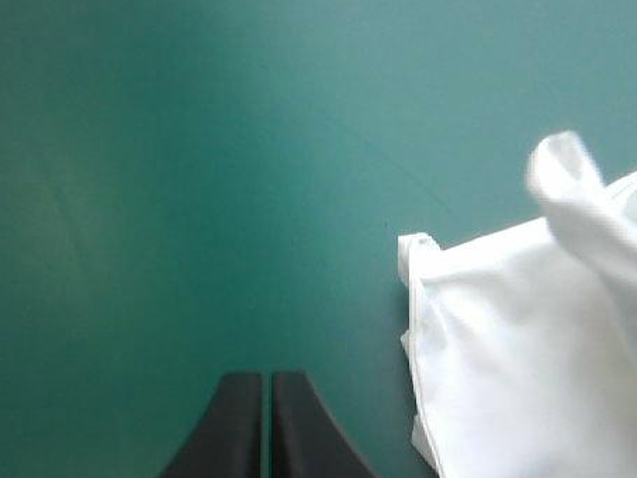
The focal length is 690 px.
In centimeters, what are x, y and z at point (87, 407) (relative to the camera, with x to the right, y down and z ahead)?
(-14.5, 10.6, 43.0)

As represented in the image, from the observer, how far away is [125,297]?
17.71 inches

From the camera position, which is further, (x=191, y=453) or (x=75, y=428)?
(x=75, y=428)

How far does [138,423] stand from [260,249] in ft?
0.436

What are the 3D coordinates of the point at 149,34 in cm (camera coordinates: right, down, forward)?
(-12.6, -15.3, 51.3)

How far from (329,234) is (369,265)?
33mm

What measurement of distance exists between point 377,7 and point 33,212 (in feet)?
0.927

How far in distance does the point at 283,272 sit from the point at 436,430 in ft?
0.433

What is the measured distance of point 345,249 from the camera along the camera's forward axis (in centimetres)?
44.2

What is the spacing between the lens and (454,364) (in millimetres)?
401

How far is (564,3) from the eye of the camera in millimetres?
479

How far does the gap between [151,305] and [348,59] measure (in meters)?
0.216

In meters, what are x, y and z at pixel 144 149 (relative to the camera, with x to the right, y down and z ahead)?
(-0.123, -0.063, 0.483)

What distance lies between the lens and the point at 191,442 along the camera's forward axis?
9.0 centimetres

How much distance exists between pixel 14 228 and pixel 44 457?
0.159 metres

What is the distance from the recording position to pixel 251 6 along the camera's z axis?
0.510m

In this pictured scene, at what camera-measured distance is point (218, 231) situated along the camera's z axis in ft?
1.499

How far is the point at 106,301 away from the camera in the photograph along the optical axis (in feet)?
1.478

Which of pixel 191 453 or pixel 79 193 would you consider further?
pixel 79 193

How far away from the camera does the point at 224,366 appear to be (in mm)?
428

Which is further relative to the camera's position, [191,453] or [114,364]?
[114,364]
